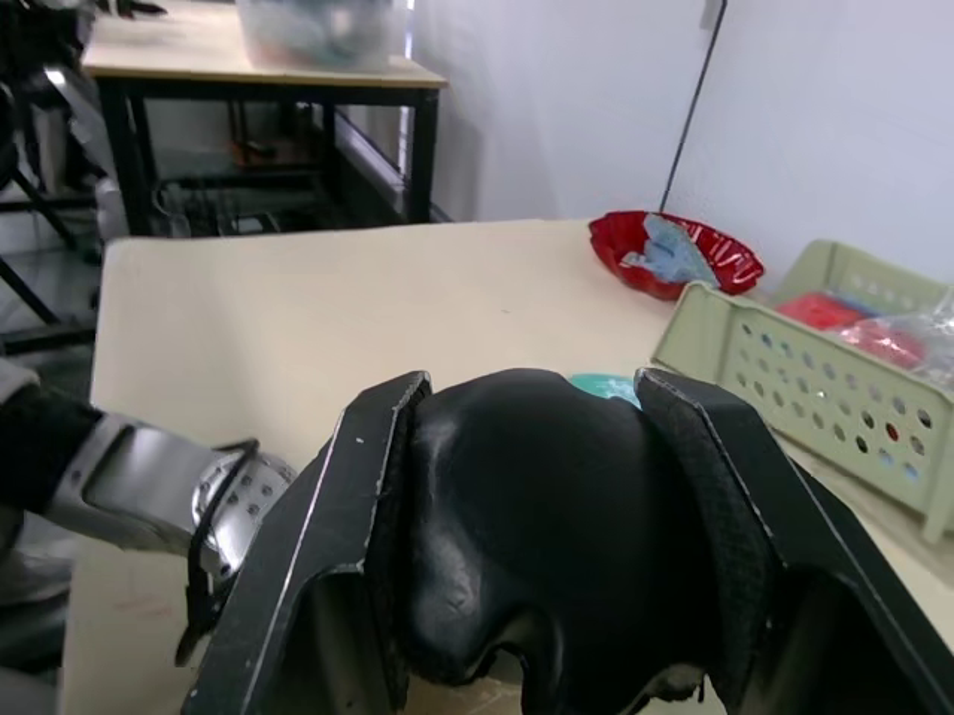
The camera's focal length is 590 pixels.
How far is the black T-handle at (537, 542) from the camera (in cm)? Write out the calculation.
Real size ≈ 3.6 cm
Edge pixels: (409, 542), (707, 542)
Size in pixels = 707 − 409 = 298 px
Distance = focal length × real size ÷ size in pixels = 590 × 3.6 ÷ 298 = 7.1 cm
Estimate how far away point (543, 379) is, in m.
0.085
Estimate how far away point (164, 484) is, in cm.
30.1
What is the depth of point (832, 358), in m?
0.467
